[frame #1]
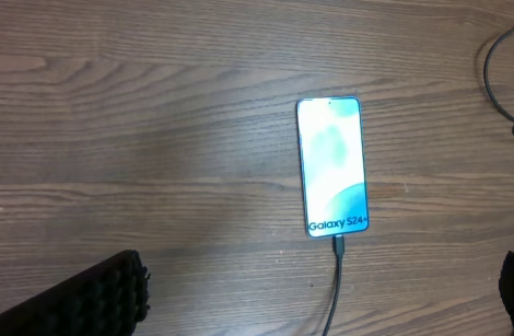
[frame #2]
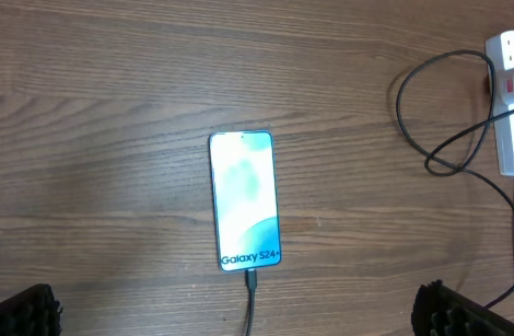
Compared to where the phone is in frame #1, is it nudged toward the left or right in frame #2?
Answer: Left
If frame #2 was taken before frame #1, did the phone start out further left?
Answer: Yes
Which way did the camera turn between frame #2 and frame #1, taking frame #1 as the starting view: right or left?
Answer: Right
